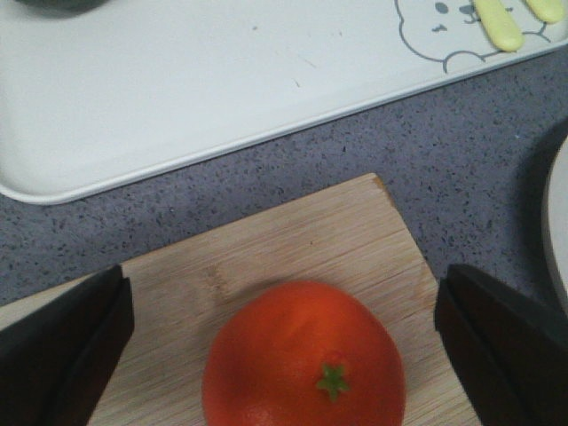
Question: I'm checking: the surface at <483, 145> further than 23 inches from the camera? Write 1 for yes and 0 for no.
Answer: 0

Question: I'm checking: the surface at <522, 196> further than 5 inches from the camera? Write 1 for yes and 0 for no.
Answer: 1

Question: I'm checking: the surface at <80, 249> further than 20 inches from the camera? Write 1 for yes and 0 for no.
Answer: 0

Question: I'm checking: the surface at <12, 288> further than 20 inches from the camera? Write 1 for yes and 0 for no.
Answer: 0

